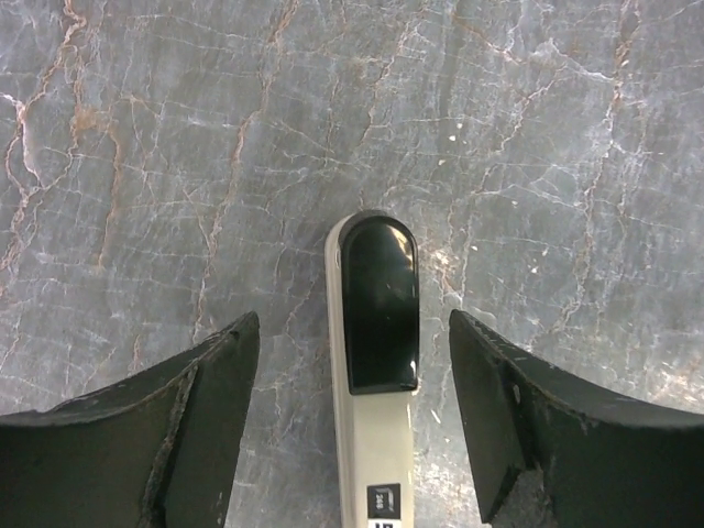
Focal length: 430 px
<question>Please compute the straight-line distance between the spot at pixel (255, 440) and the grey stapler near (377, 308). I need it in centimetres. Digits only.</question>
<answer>10.2</answer>
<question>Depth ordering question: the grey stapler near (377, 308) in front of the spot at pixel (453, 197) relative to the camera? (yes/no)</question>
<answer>Yes.</answer>
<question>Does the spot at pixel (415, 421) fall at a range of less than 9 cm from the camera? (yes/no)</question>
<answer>No.</answer>
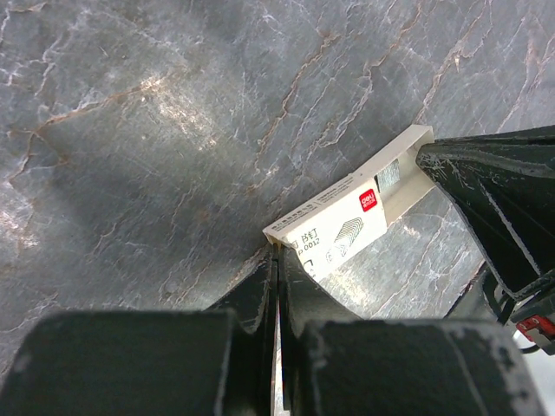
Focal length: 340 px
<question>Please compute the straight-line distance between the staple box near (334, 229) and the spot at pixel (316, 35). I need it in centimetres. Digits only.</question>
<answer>7.9</answer>
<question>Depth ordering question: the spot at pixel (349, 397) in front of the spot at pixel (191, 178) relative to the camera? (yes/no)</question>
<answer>Yes.</answer>
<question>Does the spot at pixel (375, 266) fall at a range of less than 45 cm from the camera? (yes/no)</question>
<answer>Yes.</answer>
